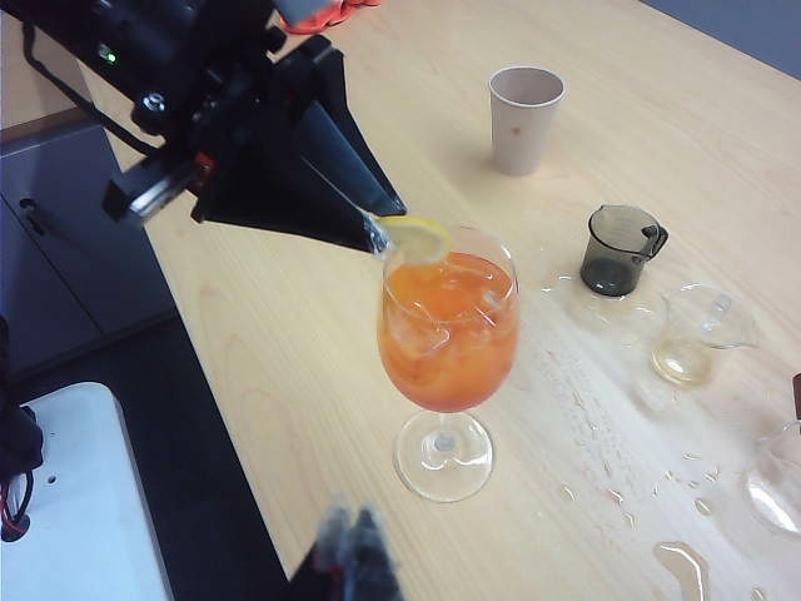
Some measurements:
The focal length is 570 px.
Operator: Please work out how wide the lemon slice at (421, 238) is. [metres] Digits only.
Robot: 0.03
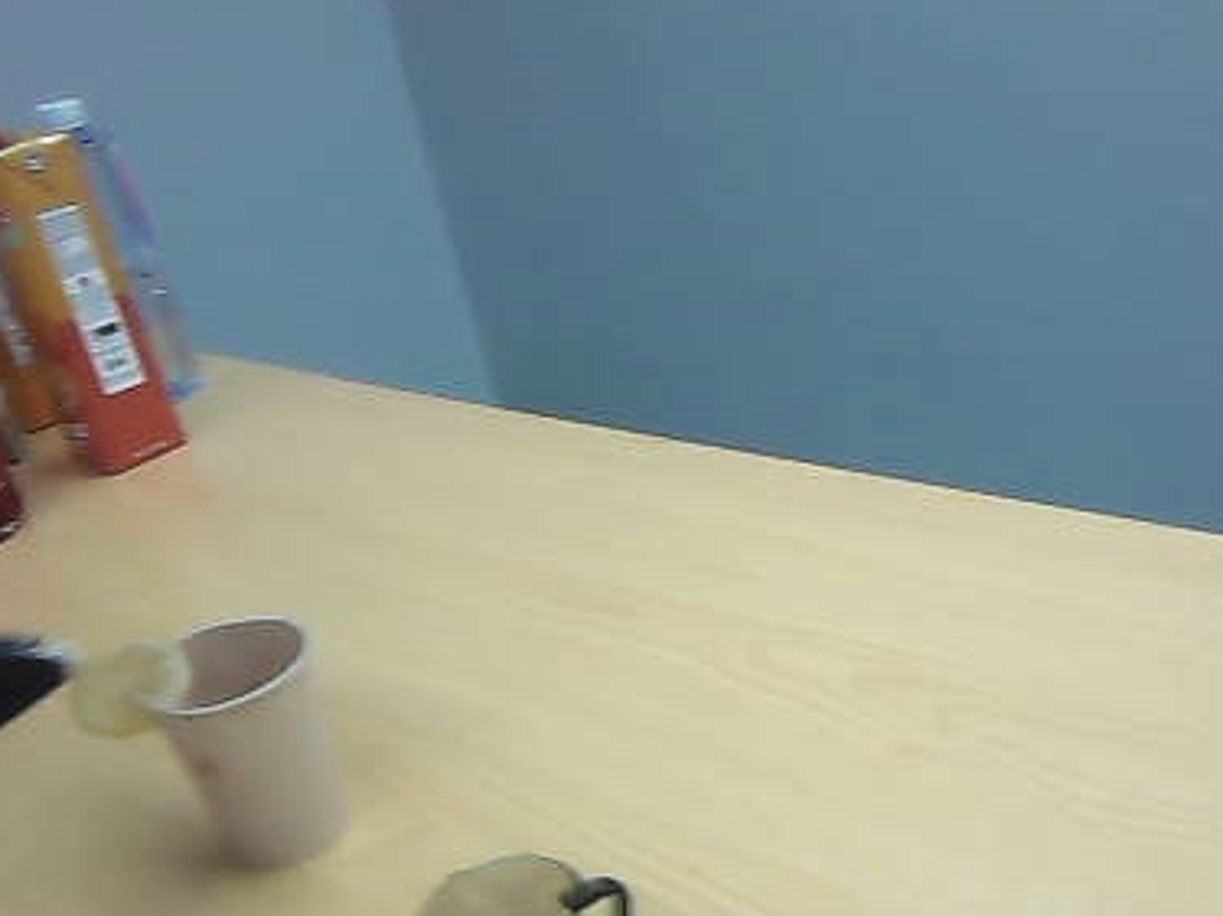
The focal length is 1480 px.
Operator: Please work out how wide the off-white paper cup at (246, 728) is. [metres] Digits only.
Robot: 0.06
